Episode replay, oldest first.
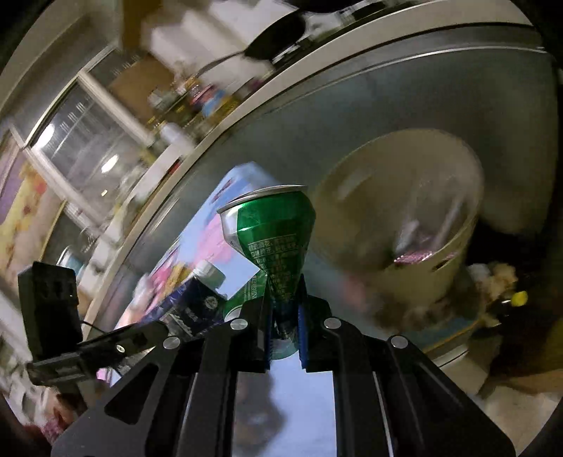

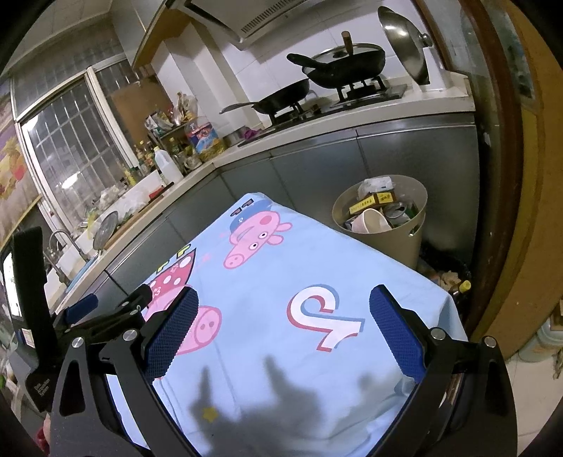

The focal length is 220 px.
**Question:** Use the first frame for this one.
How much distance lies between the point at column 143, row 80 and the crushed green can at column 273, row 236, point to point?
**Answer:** roughly 183.1 cm

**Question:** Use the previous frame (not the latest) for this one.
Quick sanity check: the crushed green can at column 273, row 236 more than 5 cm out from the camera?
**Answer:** yes

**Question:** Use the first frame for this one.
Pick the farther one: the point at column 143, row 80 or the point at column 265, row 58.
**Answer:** the point at column 143, row 80

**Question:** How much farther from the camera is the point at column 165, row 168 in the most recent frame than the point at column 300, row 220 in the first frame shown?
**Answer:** 98.6 cm

